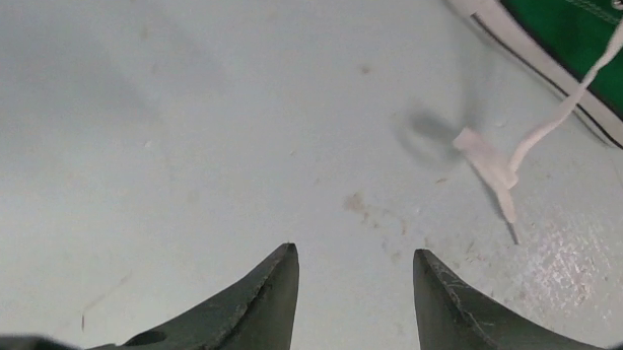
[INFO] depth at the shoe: 0.235 m
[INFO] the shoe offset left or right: 0.123 m to the right
